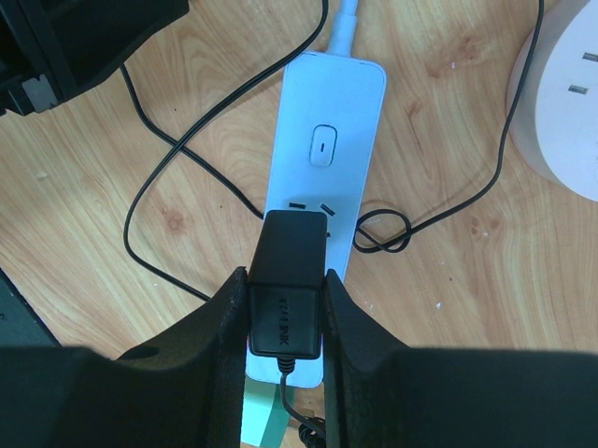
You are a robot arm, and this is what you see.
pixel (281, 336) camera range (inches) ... 5.1
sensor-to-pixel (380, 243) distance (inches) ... 8.9
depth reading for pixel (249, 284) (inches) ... 4.9
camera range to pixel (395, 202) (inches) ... 8.5
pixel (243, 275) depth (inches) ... 5.2
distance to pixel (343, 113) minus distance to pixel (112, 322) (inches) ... -3.3
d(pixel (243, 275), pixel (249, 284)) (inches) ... 0.3
